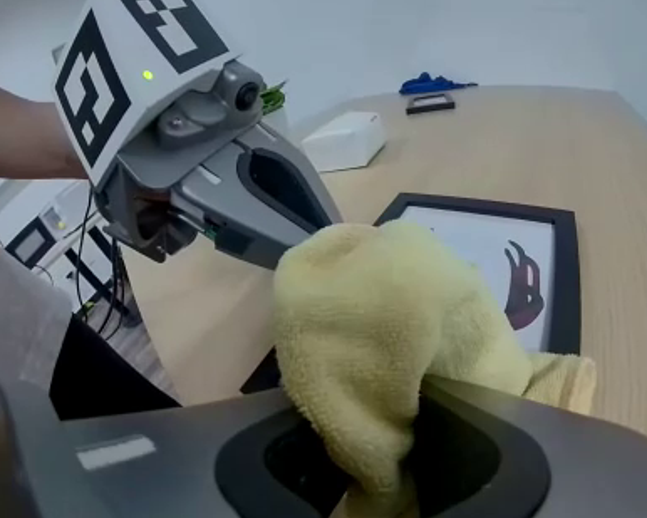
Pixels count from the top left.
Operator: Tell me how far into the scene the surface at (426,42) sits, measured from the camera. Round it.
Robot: about 65 cm
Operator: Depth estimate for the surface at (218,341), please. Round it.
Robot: about 19 cm
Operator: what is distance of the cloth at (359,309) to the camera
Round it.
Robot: about 7 cm
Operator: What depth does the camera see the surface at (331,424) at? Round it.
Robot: about 7 cm
